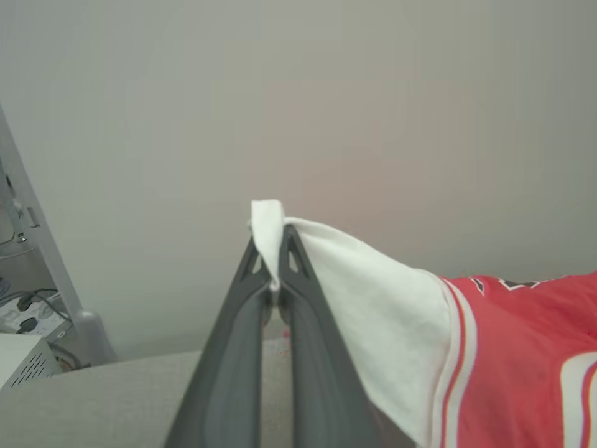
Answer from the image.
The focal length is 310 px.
1. please estimate depth for the point at (577, 48)
Report lengths in inches.
17.6
2. Work out how far the point at (500, 261) is from the camera's viewpoint. Report lengths in inches.
25.4
3. Say whether the point at (52, 428) sits closer to the lens than the point at (103, 217) does. Yes or no?
yes
4. What depth would a depth sensor at the camera report for the point at (538, 154) (inches)?
20.9
5. Please tell me the depth of the point at (242, 92) as seen from the camera. Report lengths in inches.
15.0
